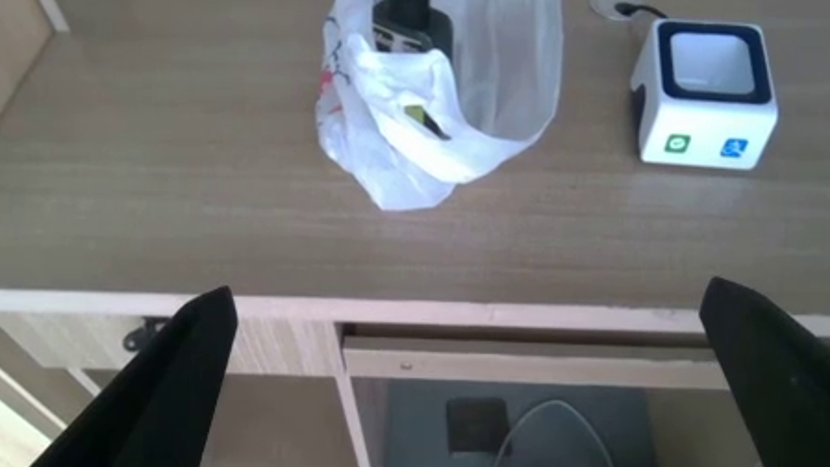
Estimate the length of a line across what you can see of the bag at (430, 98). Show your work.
Physical size ≈ 19.7 cm
Edge pixels: (319, 98), (558, 98)
Apparent size = 558 - 319 = 239 px
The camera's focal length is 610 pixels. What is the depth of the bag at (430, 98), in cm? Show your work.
Depth = focal length × physical size / apparent size = 610 × 19.7 / 239 = 50.3 cm
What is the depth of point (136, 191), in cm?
48.9
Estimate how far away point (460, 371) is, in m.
0.553
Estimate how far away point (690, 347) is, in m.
0.519
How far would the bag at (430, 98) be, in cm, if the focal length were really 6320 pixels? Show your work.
Depth = focal length × physical size / apparent size = 6320 × 19.7 / 239 = 520.9 cm
